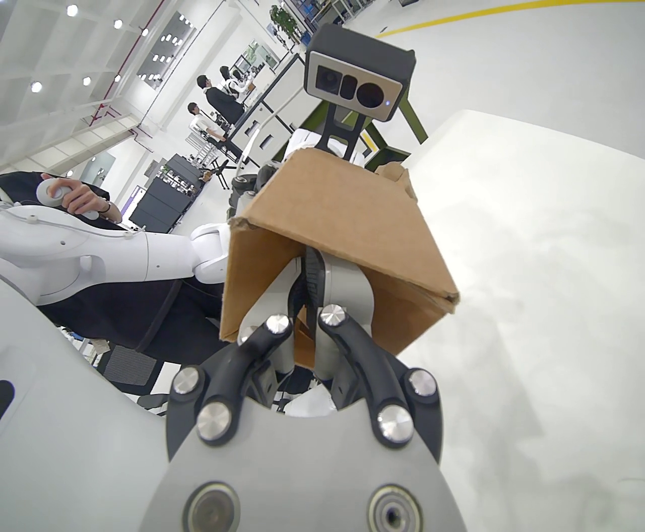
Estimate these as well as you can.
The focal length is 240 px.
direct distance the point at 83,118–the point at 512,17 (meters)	6.42
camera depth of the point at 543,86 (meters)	1.05
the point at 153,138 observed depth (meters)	4.90
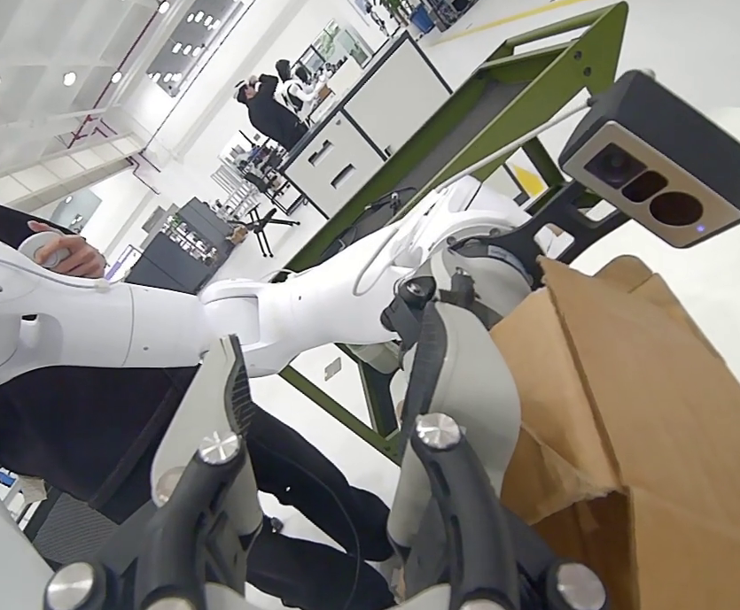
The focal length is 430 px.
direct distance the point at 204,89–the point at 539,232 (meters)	6.13
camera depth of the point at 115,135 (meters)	5.42
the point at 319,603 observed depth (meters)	0.79
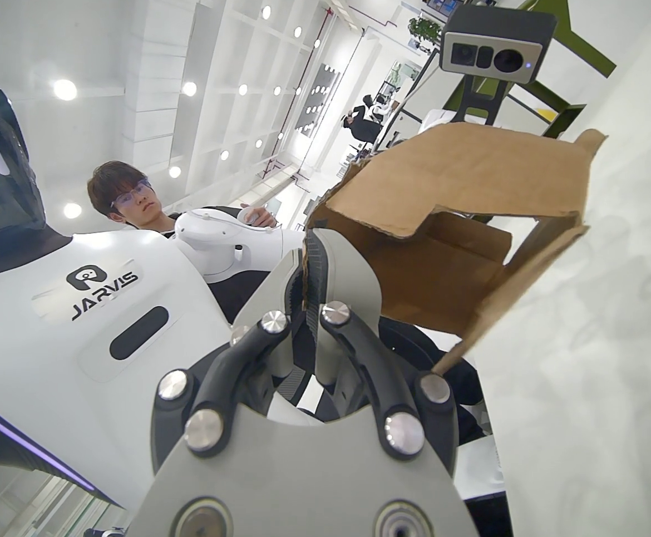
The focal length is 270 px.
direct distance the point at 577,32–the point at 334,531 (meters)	2.59
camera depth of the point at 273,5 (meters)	3.72
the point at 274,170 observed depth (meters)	5.83
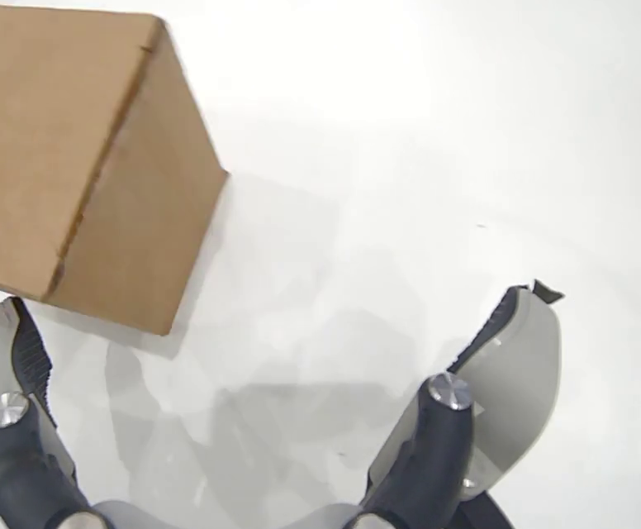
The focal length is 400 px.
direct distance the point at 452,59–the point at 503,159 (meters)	0.06
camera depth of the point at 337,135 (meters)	0.19
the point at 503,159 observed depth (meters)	0.18
